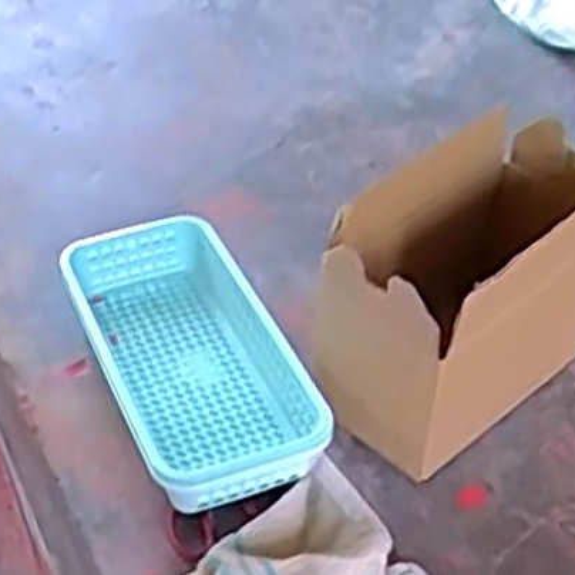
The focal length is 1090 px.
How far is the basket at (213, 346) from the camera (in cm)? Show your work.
Edges: (138, 224), (264, 493)
Physical size ≈ 21.9 cm
Size in the image = √((264 − 138)² + (493 − 224)²) = 297 px
Depth = focal length × physical size ÷ size in the image = 1090 × 21.9 ÷ 297 = 80.4 cm
